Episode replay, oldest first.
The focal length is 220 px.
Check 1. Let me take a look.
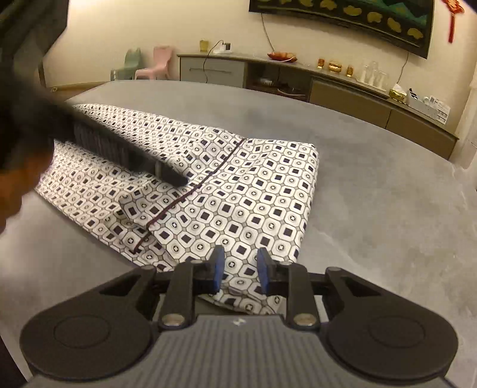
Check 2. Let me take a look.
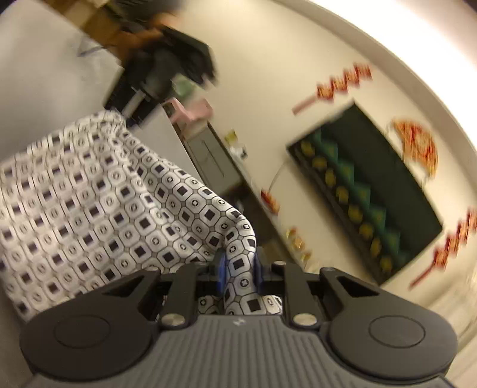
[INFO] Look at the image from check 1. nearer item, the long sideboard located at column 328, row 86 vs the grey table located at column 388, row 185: the grey table
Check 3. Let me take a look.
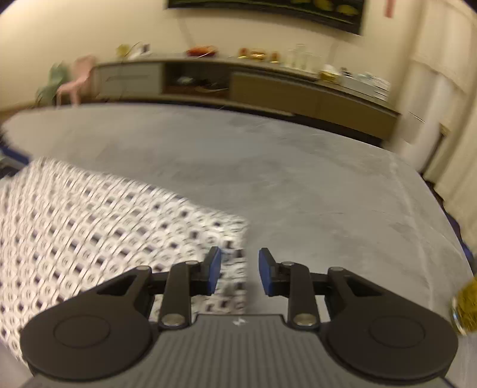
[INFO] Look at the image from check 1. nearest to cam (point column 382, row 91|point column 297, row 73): point column 382, row 91
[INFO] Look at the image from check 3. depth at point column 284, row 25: 1.27 metres
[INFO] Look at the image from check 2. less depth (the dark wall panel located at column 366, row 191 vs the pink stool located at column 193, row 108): the dark wall panel
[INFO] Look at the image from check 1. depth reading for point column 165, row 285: 0.08 metres
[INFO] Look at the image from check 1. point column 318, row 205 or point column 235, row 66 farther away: point column 235, row 66
